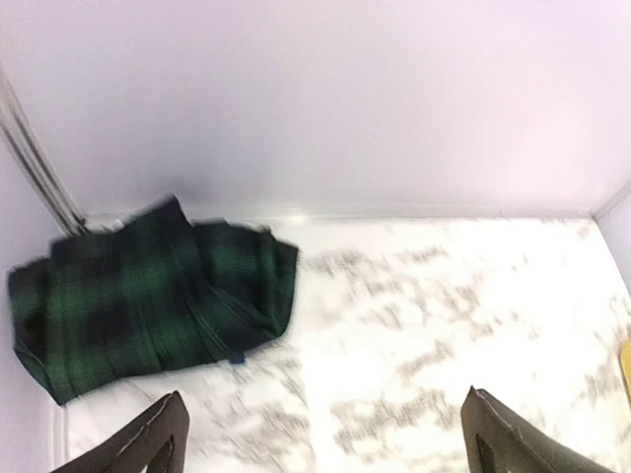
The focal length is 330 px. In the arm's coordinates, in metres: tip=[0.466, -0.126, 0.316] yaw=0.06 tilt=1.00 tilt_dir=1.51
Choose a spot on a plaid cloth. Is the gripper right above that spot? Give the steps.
Plaid cloth: pixel (161, 295)
Spot straight below the gripper: (280, 425)
Error right in the picture ≈ -0.142 m
Error up in the picture ≈ 0.127 m
Picture right, in the arm's axes = (cos(yaw), sin(yaw)) = (cos(0.06), sin(0.06)) = (0.998, 0.060)
Picture up, in the arm's axes = (-sin(yaw), cos(yaw)) = (-0.060, 0.998)
Move = error right · picture right + error up · picture up = -0.142 · (0.998, 0.060) + 0.127 · (-0.060, 0.998) = (-0.149, 0.118) m
Goal = tip + move = (0.466, -0.126) + (-0.149, 0.118) = (0.317, -0.008) m
Length of the move = √((-0.149)² + 0.118²) = 0.190 m
Lined up (within 0.02 m)? 0.190 ≥ 0.02, so no
